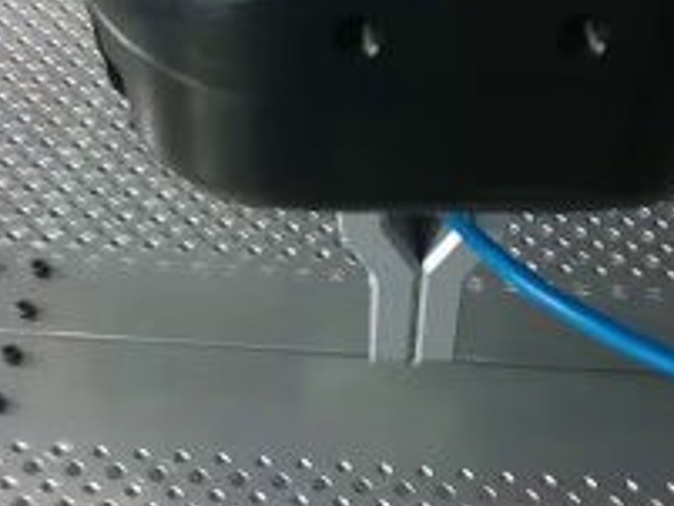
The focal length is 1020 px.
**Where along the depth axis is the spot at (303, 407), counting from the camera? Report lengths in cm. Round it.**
The camera is 52 centimeters from the spot at (303, 407).

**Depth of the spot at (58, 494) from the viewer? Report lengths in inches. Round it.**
It's 19 inches away.

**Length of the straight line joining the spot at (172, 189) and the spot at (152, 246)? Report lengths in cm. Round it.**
It comes to 5 centimeters.

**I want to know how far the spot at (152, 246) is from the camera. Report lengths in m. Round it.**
Depth: 0.59 meters.

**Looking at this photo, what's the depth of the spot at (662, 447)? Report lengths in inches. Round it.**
It's 20 inches away.

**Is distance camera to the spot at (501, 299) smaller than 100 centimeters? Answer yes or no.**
yes

